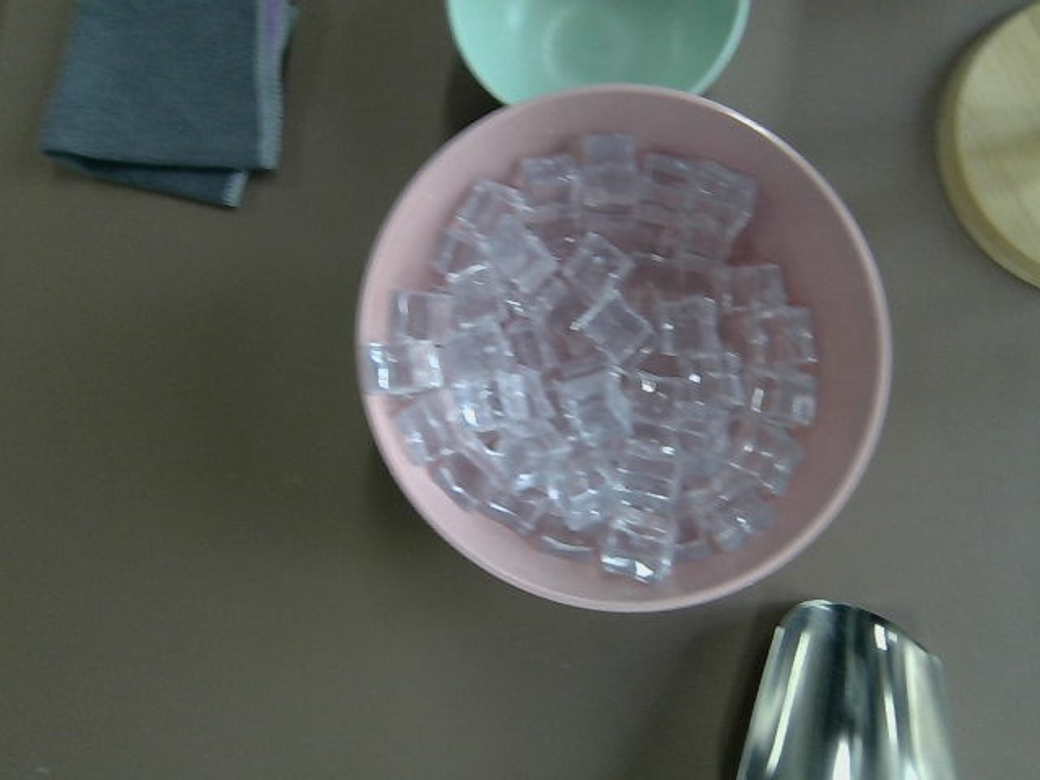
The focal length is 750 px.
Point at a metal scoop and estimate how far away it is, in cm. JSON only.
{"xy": [850, 706], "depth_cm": 33.8}
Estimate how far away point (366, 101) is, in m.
0.42
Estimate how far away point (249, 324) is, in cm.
41.6
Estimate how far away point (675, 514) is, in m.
0.35
